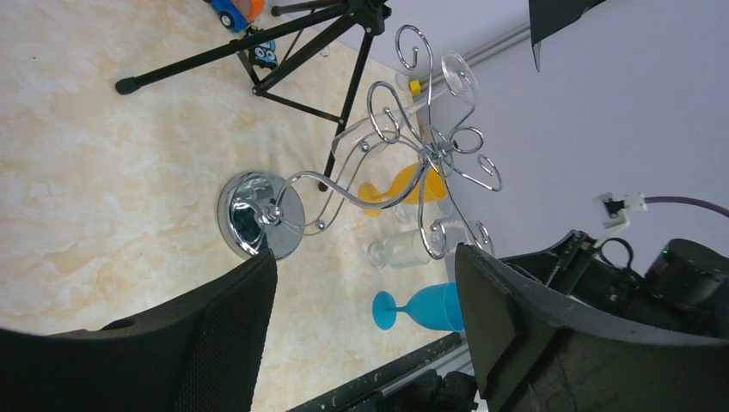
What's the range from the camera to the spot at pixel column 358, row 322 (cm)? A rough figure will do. Close to 69 cm.
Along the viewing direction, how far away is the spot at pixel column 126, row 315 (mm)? Around 419 mm.
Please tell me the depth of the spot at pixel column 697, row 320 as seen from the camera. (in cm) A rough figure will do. It's about 39 cm away.
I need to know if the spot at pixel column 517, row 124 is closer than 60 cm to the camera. no
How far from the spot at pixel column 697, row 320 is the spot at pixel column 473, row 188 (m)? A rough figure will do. They're about 0.64 m apart.
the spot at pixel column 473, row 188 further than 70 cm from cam yes
